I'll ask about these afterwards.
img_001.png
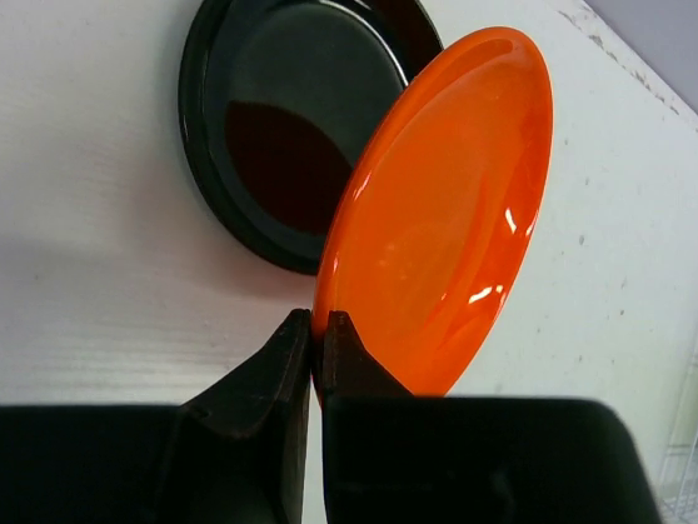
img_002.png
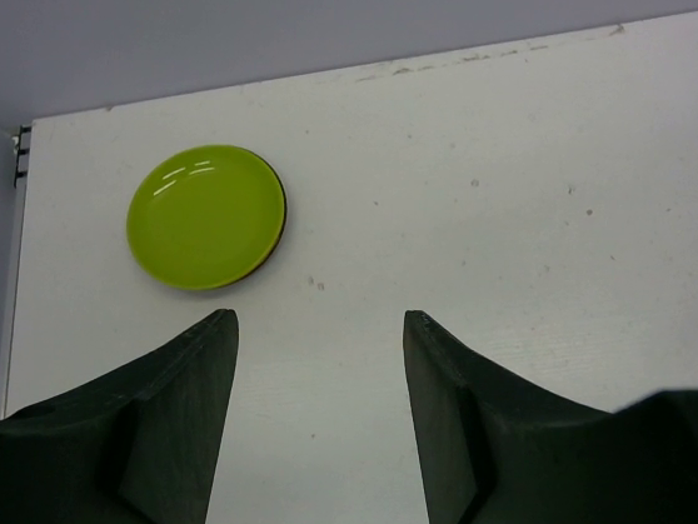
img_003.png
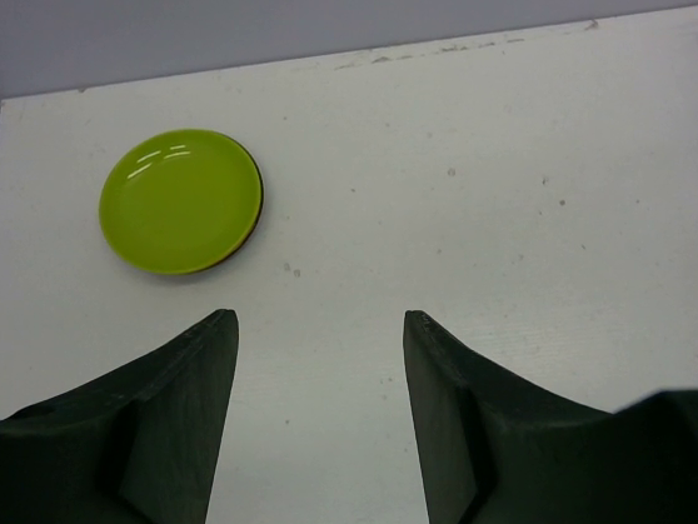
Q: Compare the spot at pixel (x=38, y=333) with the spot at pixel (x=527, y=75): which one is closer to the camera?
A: the spot at pixel (x=38, y=333)
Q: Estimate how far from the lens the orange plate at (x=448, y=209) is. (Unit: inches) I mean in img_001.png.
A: 7.4 inches
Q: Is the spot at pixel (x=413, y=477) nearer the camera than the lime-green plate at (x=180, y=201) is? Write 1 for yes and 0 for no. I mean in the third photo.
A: 1
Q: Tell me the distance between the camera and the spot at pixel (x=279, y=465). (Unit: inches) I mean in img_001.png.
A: 3.3 inches
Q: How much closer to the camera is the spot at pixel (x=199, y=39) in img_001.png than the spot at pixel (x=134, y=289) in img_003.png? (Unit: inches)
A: 10.4 inches
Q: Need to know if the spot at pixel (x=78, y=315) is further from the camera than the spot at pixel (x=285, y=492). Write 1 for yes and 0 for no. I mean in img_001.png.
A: 1
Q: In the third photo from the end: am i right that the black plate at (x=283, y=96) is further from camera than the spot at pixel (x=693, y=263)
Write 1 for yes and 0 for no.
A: 0
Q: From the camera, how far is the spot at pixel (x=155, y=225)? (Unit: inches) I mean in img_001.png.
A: 8.0 inches
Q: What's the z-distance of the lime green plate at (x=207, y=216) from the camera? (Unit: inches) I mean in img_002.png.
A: 18.5 inches
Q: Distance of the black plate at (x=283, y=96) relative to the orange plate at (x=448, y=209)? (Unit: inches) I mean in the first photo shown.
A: 3.6 inches
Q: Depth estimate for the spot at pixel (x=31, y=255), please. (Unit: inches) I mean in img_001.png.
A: 7.1 inches
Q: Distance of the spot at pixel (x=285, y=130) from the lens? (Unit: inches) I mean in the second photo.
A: 20.1 inches
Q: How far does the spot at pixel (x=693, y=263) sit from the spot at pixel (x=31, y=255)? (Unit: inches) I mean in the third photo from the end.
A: 23.5 inches
